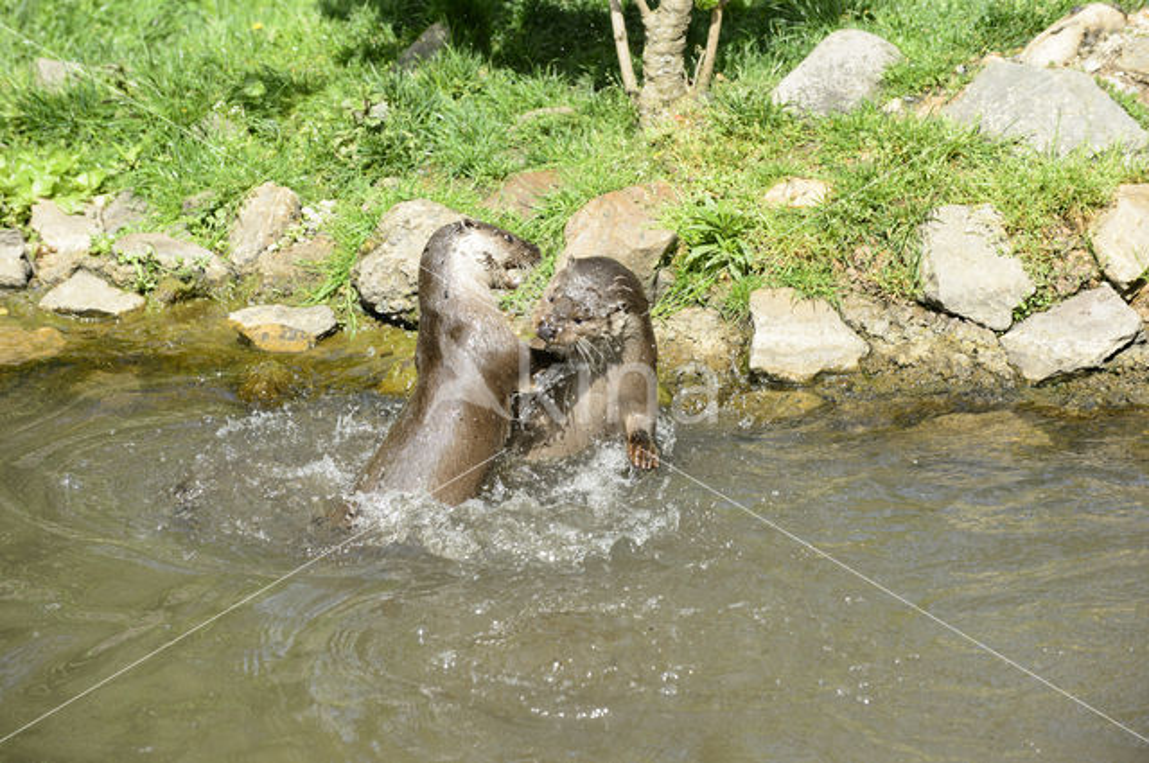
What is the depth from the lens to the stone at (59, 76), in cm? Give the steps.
Opposite edges: (33, 68), (84, 76)
Actual size across the line of sight: about 35.9 cm
Size in pixels = sqrt((84 - 33)^2 + (76 - 68)^2) = 52 px
Focal length: about 1080 px
Depth = focal length * actual size / size in pixels = 1080 * 35.9 / 52 = 745.6 cm
